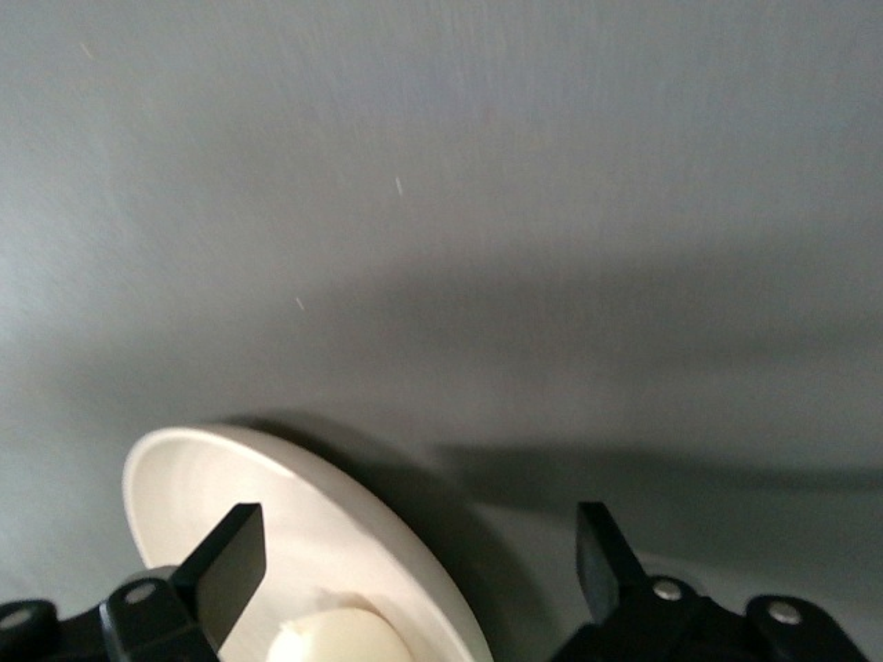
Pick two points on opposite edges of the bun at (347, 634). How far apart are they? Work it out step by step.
Real size ≈ 5.1 cm
Edge pixels: (276, 634), (398, 634)
Size in the image = 398 - 276 = 122 px
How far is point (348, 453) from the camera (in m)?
0.20
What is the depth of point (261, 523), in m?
0.15
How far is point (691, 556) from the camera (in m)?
0.15
